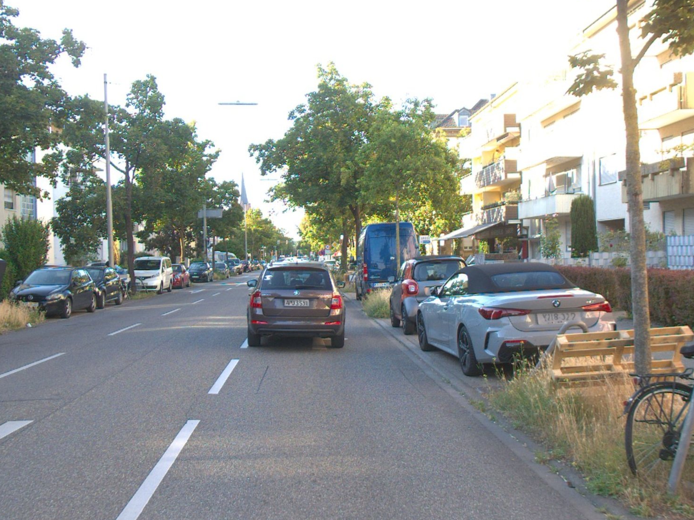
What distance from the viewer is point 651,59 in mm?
6396

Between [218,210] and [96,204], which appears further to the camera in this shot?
[218,210]

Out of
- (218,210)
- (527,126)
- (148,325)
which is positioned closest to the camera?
(148,325)

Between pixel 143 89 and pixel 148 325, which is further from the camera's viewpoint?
pixel 143 89

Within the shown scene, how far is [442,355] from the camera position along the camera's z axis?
12271 millimetres

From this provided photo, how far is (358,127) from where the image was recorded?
3582 cm

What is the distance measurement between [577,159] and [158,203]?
21.3m

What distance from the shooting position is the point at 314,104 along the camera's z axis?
37417mm

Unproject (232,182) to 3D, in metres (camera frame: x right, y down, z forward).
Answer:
(-9.88, -6.35, 65.29)

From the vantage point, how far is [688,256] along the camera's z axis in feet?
53.1

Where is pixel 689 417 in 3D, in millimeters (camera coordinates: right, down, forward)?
(2295, 1008, 5213)

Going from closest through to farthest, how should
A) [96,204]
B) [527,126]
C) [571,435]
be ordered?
[571,435] < [96,204] < [527,126]

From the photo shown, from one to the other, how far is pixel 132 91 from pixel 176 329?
20413mm

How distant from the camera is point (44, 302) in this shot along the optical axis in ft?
72.1

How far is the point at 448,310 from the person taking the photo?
1126 cm

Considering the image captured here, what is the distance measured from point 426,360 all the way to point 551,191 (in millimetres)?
29615

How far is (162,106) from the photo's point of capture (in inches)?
1299

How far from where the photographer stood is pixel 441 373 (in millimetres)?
10616

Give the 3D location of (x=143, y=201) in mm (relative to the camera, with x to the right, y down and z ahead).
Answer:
(-10664, -2913, 39302)

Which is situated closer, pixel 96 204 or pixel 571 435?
pixel 571 435

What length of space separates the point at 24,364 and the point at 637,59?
9.65 metres

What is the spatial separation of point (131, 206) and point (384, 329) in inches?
933

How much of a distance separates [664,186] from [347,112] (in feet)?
47.8
